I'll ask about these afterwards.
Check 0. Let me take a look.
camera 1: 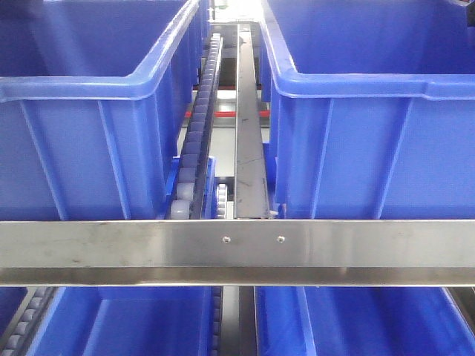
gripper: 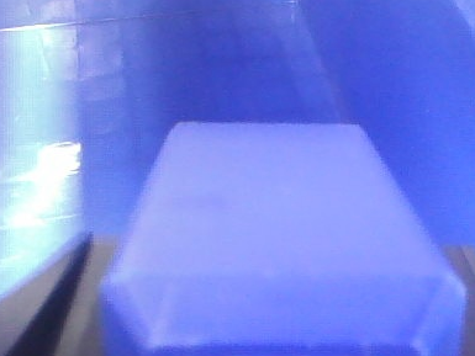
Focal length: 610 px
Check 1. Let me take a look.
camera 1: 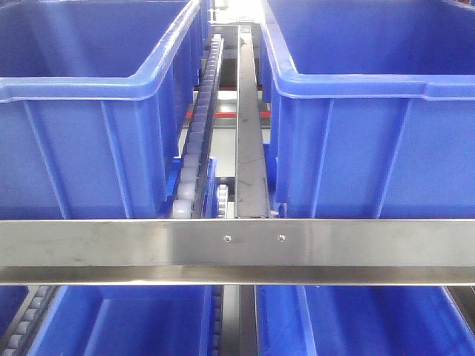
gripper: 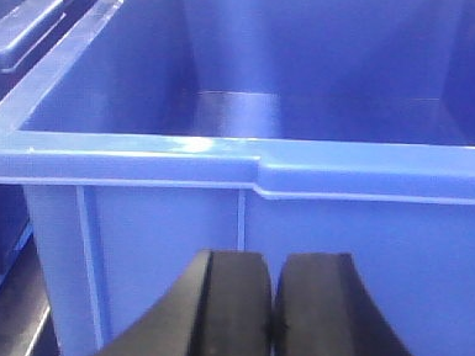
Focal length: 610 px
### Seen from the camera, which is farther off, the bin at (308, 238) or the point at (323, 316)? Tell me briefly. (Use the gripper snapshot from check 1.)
Looks like the bin at (308, 238).

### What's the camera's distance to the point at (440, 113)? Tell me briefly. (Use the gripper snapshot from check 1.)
Around 0.667 m.

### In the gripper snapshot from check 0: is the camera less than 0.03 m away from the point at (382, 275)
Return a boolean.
false

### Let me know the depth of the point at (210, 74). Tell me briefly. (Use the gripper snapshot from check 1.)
Roughly 0.697 m.

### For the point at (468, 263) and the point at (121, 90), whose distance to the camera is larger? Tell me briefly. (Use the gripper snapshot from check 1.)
The point at (121, 90) is more distant.

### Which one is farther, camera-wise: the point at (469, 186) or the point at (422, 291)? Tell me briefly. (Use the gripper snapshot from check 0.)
The more distant is the point at (469, 186).

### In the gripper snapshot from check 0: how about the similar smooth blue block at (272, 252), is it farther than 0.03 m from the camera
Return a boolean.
true

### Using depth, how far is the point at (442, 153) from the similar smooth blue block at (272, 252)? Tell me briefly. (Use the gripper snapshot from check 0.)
About 0.251 m, straight-line.

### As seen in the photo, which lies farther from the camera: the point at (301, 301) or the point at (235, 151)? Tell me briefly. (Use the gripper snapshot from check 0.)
The point at (235, 151) is farther.

